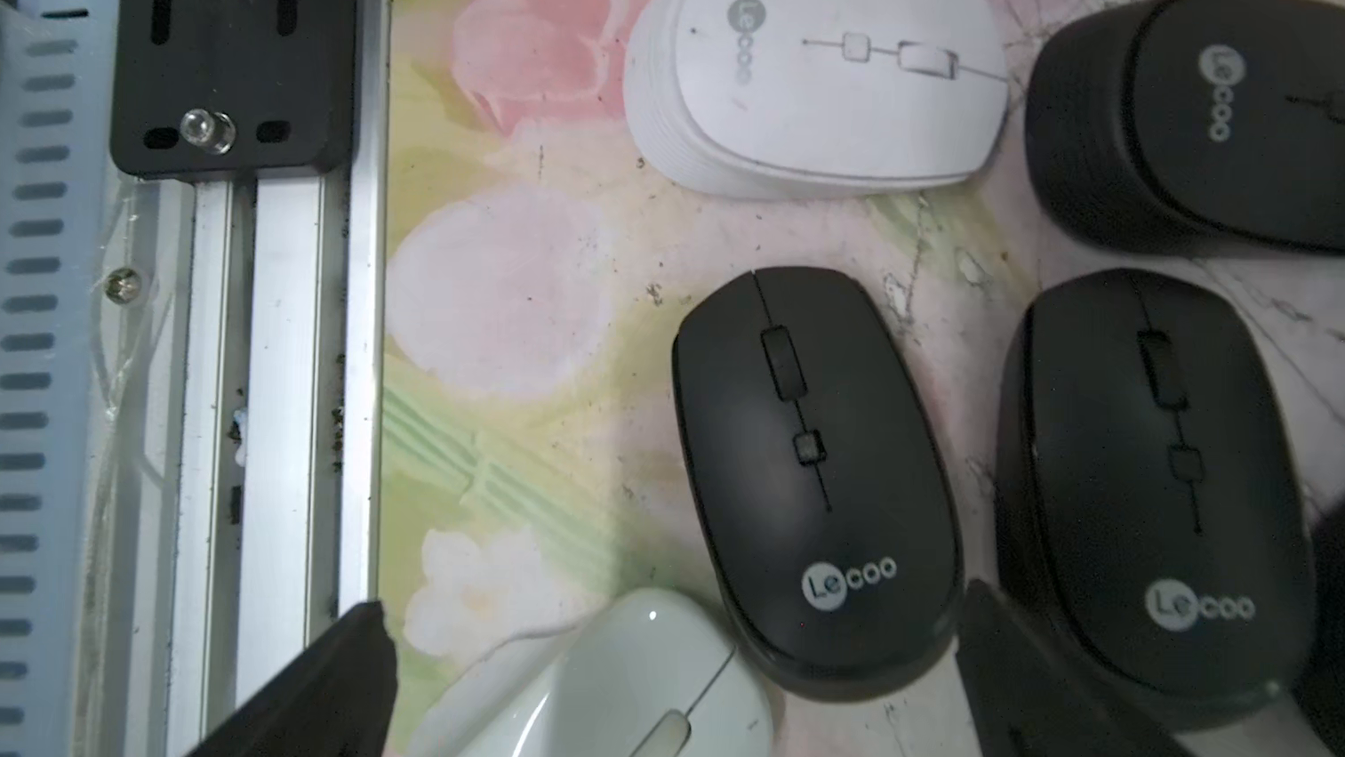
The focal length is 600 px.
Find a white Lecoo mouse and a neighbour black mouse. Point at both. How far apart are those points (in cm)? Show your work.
White Lecoo mouse: at (813, 62), depth ≈ 14.2 cm
Neighbour black mouse: at (1234, 117), depth ≈ 13.1 cm
Gap in the image plane ≈ 9.1 cm
Depth gap = 14.2 − 13.1 = 1.1 cm
Distance = √(gap in the image plane² + depth gap²) = √(9.1² + 1.1²) = 9.2 cm
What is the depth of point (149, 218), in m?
0.181
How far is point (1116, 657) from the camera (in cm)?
12.4
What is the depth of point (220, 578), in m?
0.172
